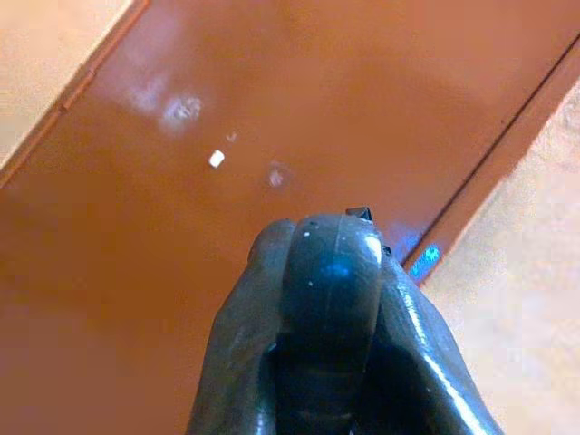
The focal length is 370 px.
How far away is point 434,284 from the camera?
617mm

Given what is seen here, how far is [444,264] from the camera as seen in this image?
2.033 ft

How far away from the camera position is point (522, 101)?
0.63 m

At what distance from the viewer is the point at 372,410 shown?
0.06 m

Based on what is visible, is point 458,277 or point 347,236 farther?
point 458,277

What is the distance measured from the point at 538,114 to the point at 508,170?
112 millimetres

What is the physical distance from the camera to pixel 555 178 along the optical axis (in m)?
0.61

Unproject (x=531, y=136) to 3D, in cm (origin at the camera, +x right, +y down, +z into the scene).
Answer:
(40.4, -12.6, 62.9)

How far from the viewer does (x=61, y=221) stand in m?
0.83

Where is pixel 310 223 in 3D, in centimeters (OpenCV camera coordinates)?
(0.3, 0.2, 6.8)

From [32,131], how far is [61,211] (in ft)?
0.64

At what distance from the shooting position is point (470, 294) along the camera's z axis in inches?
23.65

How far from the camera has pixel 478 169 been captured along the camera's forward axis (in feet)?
2.08

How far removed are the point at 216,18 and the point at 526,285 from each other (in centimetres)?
80.1

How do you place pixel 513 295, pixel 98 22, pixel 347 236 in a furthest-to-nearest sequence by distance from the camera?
1. pixel 98 22
2. pixel 513 295
3. pixel 347 236

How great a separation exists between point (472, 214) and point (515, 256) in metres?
0.09

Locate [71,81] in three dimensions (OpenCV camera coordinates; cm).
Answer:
(-50.1, -29.1, 82.7)

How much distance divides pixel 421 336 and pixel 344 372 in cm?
1.4

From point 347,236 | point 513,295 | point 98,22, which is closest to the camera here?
point 347,236

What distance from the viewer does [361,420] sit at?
0.06m

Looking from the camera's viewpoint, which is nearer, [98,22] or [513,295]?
[513,295]

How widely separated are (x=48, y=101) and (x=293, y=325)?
0.99 metres

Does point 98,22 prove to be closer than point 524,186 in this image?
No
